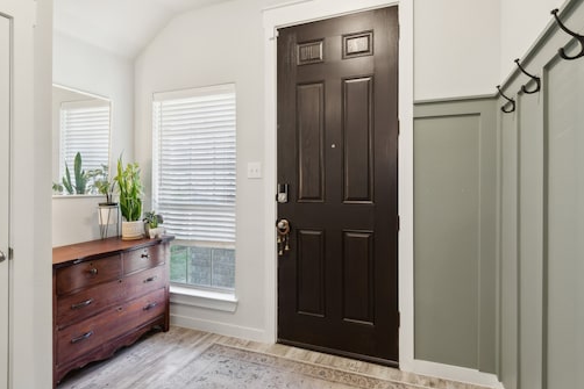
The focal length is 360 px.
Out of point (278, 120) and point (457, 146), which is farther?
point (278, 120)

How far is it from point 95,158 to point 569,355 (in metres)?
3.18

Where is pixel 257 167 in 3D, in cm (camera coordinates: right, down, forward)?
(-27, -22, 281)

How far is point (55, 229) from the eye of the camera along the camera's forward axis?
2.64 m

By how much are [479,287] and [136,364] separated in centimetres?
233

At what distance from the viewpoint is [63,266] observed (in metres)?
2.15

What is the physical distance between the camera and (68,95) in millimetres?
2745

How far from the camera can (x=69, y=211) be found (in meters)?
2.75

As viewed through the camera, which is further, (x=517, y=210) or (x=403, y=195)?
(x=403, y=195)

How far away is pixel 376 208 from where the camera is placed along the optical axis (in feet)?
8.02

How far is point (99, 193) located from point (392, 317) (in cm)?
249

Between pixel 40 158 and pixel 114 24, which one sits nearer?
pixel 40 158

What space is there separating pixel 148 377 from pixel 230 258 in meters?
1.03

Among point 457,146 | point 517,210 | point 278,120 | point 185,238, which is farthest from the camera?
point 185,238

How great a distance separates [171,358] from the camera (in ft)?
8.60

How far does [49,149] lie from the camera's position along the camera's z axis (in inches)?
73.1

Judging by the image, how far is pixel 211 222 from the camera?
3.11m

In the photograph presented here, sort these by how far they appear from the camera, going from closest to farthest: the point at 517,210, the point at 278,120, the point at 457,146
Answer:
the point at 517,210, the point at 457,146, the point at 278,120

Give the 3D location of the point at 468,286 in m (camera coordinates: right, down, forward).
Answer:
(1.10, 0.57, 2.26)

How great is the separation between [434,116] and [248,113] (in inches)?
55.0

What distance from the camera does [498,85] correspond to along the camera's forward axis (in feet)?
6.93

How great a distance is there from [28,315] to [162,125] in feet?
6.25

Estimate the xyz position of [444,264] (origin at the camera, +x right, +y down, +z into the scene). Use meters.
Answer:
(0.98, 0.44, 2.30)
